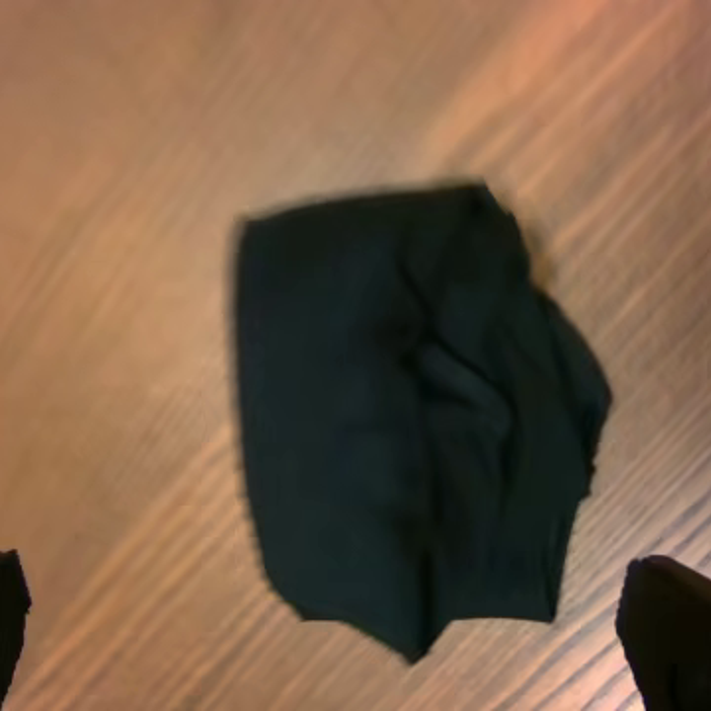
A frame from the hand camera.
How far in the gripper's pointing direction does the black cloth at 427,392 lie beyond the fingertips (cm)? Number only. 16.2
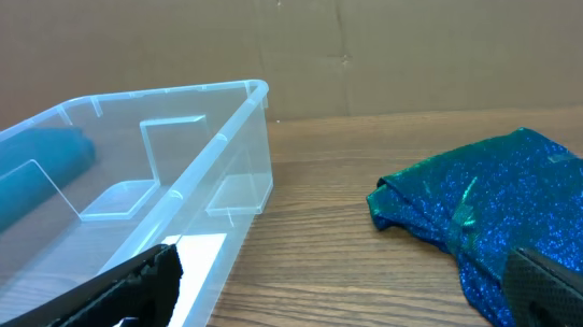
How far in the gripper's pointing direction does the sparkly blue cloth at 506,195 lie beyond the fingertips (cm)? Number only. 20.8
